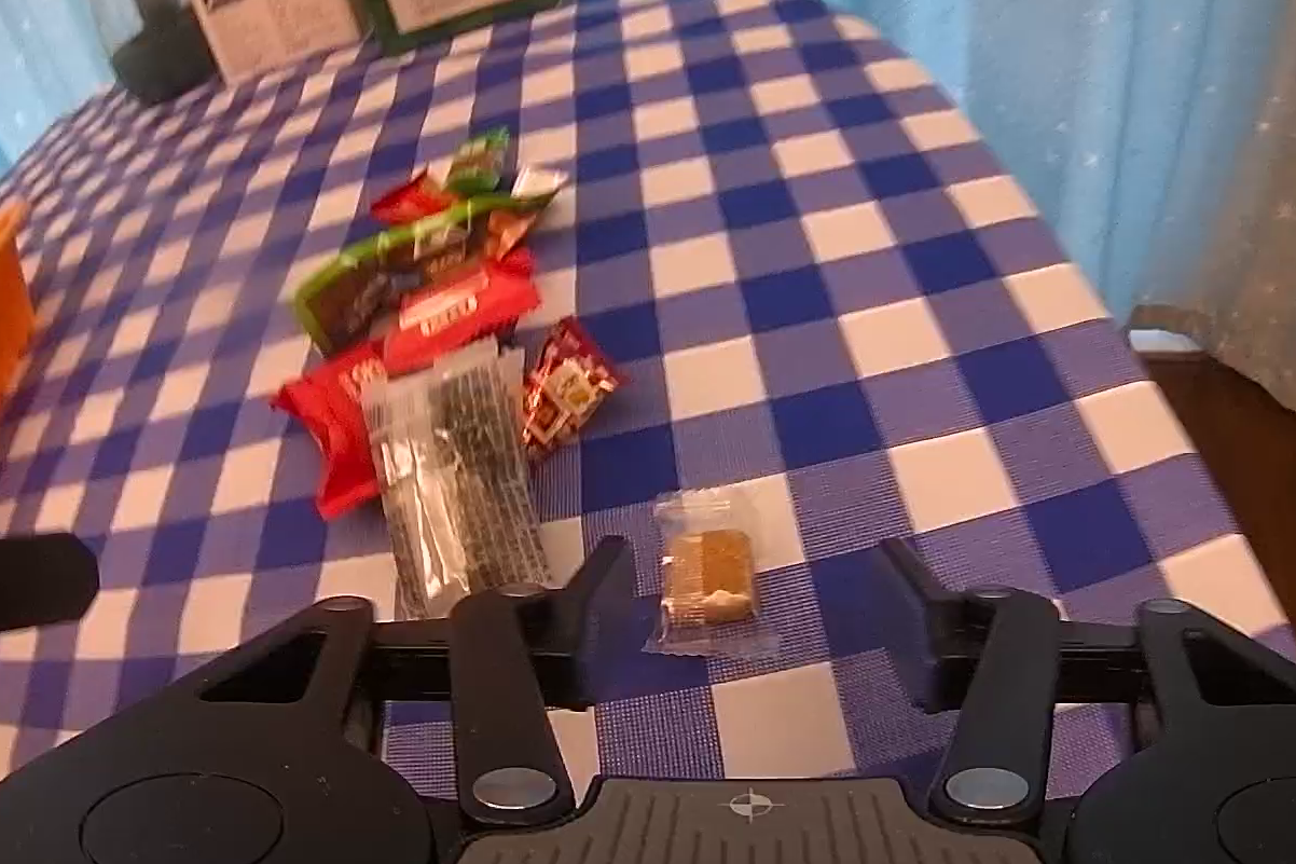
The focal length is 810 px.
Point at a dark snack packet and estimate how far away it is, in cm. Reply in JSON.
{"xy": [568, 378], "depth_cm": 22.7}
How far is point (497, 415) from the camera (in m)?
0.20
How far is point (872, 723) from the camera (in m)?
0.17
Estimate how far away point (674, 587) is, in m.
0.19
